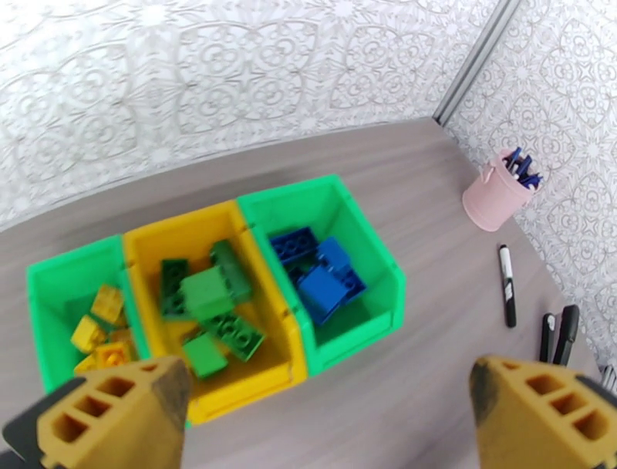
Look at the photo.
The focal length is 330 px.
Would nudging the camera leftward bring the yellow bin at 213,398 closer to the middle of the view? Yes
Would cropping away the right half of the photo leave the part of the yellow bin at 213,398 in it? Yes
